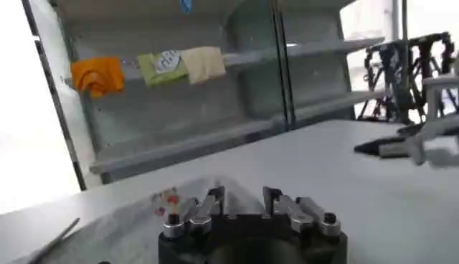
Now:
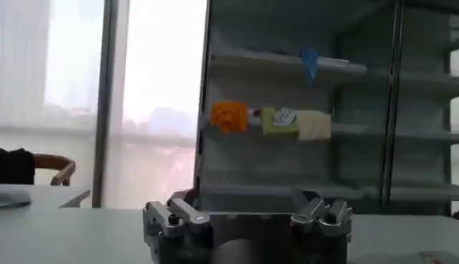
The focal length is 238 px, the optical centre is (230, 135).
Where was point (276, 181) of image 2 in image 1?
[185, 136]
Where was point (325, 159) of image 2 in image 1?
[237, 98]
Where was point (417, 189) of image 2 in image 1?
[323, 104]
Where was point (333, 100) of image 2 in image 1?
[229, 33]
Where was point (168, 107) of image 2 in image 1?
[36, 86]
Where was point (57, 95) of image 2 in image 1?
out of view
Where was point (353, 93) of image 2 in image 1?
[244, 20]
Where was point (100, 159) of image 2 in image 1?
out of view
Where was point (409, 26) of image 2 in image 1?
out of view
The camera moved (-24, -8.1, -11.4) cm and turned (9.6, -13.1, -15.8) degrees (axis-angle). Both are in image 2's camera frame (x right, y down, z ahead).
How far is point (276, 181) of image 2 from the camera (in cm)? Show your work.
In image 1: (185, 136)
Lens distortion: small
Without the rotation = (185, 136) rotated by (-9.6, 13.1, 15.8) degrees = (235, 171)
Disparity in x = 235 - 276 = -41 px
Pixels from centre = 235 - 230 = 5 px
Depth = (focal length × move right - pixels from centre × move ahead) / disparity = (238 × (-24) - 5 × (-11.4)) / (-41) = (-5712 - (-57)) / (-41) = -5655 / (-41) = 137.9 cm
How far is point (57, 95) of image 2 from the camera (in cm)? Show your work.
In image 1: out of view, so can't triangulate
Estimated depth ≈ 166.4 cm
